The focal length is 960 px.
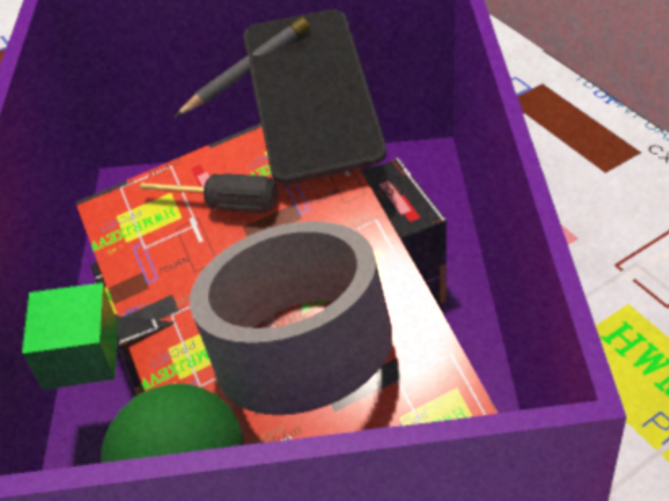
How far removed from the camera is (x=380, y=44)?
2.338ft

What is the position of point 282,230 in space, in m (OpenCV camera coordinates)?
(-0.028, -0.011, 0.528)

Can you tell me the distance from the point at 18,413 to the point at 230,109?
0.286 m

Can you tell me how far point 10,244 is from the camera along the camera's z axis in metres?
0.565

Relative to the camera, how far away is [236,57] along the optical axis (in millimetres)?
715

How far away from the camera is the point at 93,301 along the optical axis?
530 millimetres

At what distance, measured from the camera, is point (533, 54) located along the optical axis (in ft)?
2.827

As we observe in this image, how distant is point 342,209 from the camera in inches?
22.92

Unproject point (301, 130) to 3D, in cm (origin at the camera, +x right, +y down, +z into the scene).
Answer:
(-2.0, -7.4, 59.4)

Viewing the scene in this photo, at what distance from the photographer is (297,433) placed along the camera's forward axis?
52.3cm

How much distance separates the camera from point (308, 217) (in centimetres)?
58.3

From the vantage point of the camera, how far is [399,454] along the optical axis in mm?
393

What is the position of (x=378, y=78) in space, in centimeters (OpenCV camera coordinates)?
(3.3, -13.2, 73.5)
